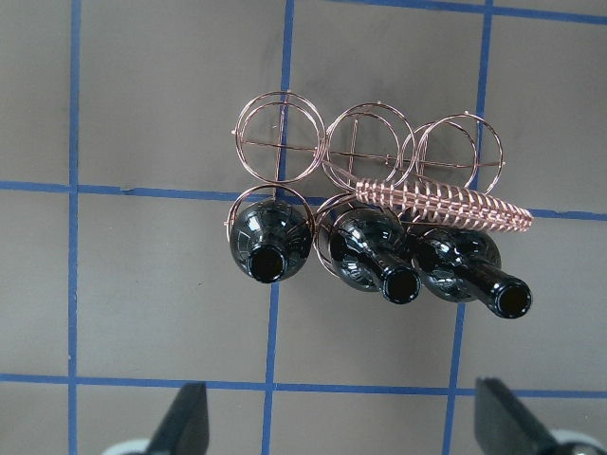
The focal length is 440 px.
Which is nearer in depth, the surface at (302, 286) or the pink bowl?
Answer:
I can't answer that: there isn't a pink bowl in the photo.
how far the surface at (434, 113) from the surface at (568, 407)
In inches, please.
Answer:
16.9 inches
Find the coiled handle. Give the pixel, then the depth in inches.
Answer:
(442, 203), 9.0 inches
